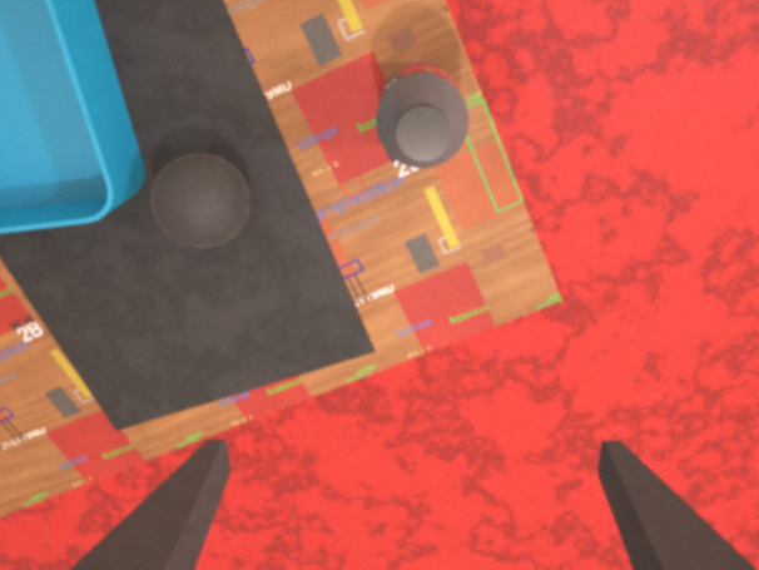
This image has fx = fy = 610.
Measured at the fingertips, my distance to the bottle is 251 mm.
Weighing the ball against the point at x=16, y=224, the one closer to the hand is the ball.
To bring the jaws onto the point at x=273, y=34 vertically in the wrist view, the gripper should travel 53 mm up.
The z-distance from the camera to the point at x=273, y=34 is 421 mm.
The arm's lateral step to align the jaws with the point at x=273, y=34 is 97 mm left.
